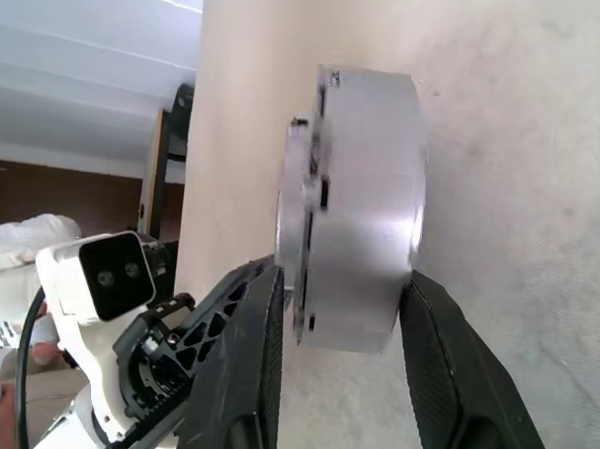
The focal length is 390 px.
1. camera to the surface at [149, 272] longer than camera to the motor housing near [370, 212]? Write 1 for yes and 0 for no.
1
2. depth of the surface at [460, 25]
5.1 inches.
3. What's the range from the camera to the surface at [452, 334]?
Approximately 2.8 inches.
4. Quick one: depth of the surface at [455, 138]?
It's roughly 5.0 inches from the lens.
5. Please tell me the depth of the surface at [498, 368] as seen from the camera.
It's about 2.6 inches away.
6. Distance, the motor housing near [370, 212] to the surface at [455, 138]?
Close to 2.4 inches.
